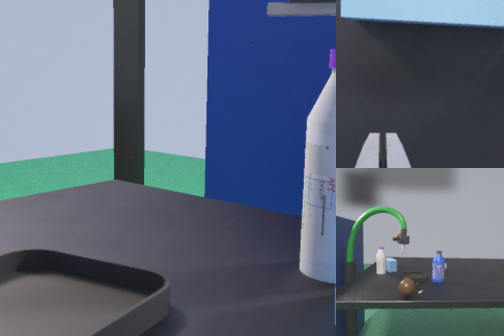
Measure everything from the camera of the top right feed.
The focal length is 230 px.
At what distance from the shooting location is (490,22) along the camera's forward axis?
133mm

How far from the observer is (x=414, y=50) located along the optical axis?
20.4 cm

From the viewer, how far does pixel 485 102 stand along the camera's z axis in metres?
0.228

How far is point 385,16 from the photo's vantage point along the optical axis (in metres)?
0.122

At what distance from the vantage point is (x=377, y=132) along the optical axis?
21.7cm

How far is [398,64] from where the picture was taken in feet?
0.669
